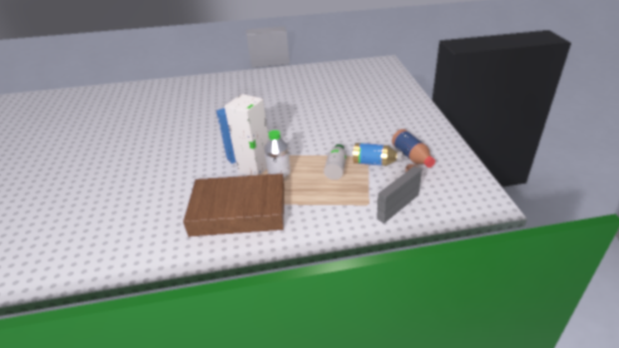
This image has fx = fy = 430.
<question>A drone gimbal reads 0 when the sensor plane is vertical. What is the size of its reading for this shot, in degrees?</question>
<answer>37 degrees</answer>
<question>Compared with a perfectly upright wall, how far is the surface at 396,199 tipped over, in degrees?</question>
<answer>1 degree</answer>
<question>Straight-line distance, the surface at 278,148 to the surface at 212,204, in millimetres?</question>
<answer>223 mm</answer>
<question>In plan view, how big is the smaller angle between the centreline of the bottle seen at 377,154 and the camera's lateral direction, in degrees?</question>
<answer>14 degrees</answer>
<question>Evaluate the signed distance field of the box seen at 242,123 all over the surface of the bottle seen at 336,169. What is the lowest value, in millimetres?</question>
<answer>161 mm</answer>
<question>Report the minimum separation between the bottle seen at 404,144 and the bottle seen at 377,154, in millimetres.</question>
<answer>14 mm</answer>
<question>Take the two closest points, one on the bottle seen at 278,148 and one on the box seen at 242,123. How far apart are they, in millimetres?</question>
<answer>18 mm</answer>
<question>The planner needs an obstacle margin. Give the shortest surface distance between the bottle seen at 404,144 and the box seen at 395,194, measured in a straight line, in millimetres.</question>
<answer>92 mm</answer>
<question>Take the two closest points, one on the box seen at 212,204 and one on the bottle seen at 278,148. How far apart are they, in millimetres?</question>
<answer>27 mm</answer>
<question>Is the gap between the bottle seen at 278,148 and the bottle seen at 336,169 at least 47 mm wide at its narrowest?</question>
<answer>yes</answer>
